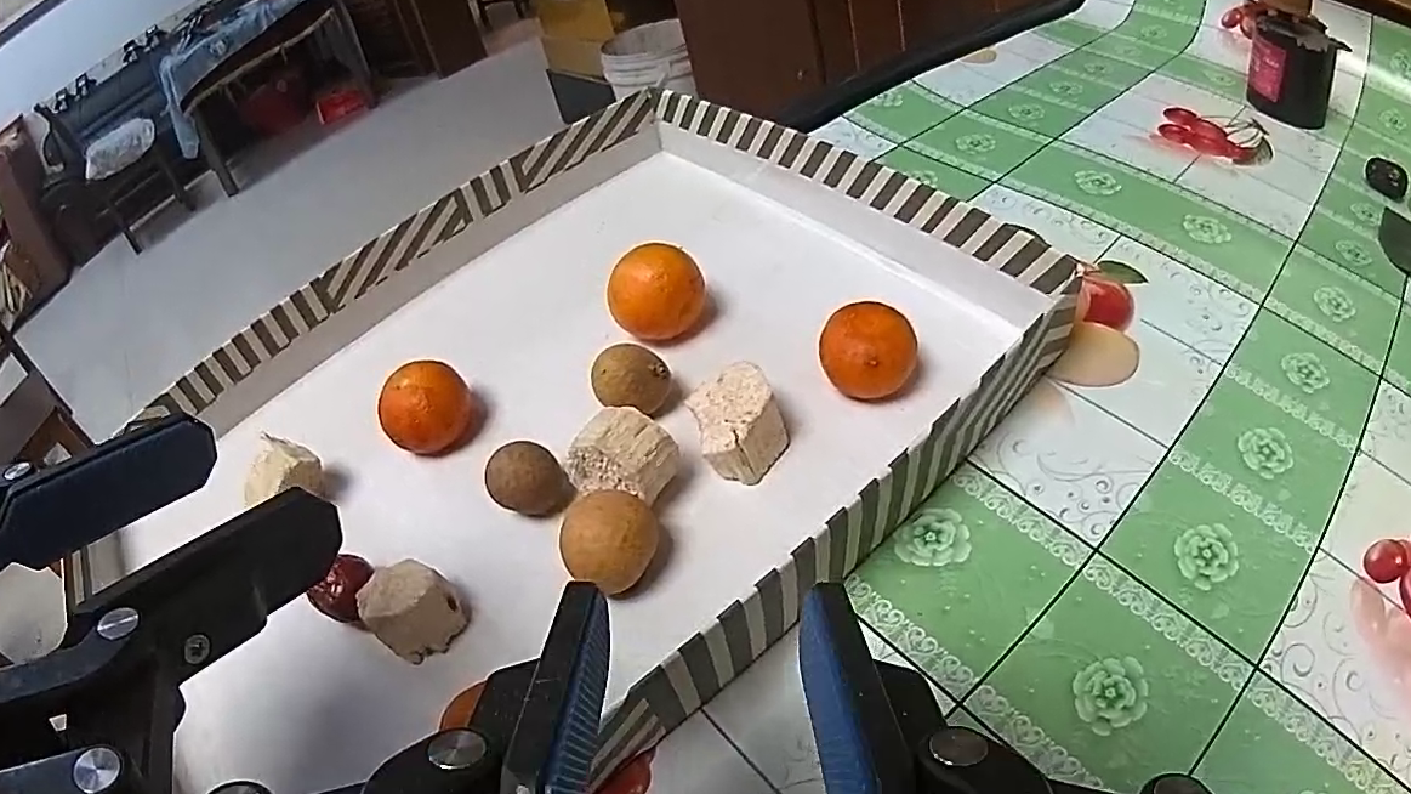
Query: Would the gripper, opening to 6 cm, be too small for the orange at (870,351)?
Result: no
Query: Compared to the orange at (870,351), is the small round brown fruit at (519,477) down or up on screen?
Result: down
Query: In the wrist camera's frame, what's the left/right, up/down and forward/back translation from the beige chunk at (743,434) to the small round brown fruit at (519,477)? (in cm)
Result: left 6.5 cm; down 1.3 cm; forward 0.4 cm
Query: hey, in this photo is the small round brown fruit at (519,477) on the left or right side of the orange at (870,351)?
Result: left
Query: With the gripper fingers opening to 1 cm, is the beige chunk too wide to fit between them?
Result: yes
